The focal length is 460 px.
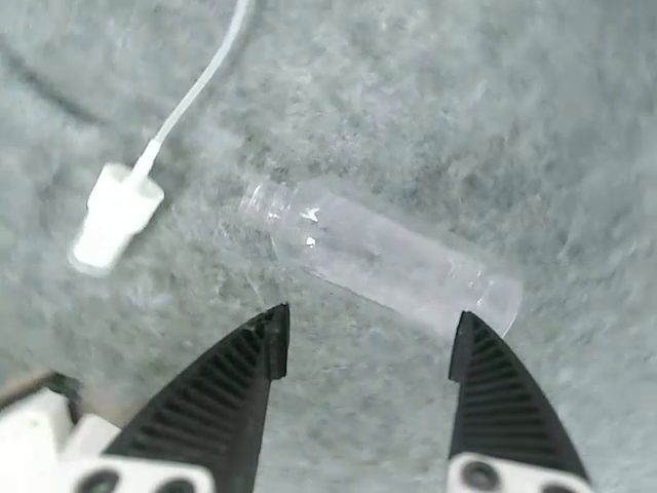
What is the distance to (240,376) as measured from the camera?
4.11 inches

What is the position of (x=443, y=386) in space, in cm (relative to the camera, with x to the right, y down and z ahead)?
(5.4, 7.1, 23.6)

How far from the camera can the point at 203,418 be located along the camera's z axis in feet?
0.298

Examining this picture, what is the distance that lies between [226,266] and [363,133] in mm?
83

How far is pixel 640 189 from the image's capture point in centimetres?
22.0

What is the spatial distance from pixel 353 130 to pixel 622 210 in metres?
0.135

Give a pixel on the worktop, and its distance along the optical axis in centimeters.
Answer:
[534,122], 20.5 centimeters

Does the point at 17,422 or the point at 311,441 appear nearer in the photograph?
the point at 17,422

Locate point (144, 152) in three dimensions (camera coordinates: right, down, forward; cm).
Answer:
(-7.8, -3.8, 18.7)

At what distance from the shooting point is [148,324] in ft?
0.678

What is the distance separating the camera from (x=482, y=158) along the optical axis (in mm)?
206

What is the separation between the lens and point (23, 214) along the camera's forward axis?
187 mm

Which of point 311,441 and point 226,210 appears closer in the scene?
point 226,210

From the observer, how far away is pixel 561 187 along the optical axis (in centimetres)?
21.4

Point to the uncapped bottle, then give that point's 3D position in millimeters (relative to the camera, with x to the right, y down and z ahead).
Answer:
(380, 261), at (19, 6, 213)

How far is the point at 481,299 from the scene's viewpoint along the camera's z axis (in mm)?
225

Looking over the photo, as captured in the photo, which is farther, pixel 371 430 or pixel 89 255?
pixel 371 430

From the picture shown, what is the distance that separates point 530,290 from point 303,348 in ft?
0.374

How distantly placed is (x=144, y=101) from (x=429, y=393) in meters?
0.188
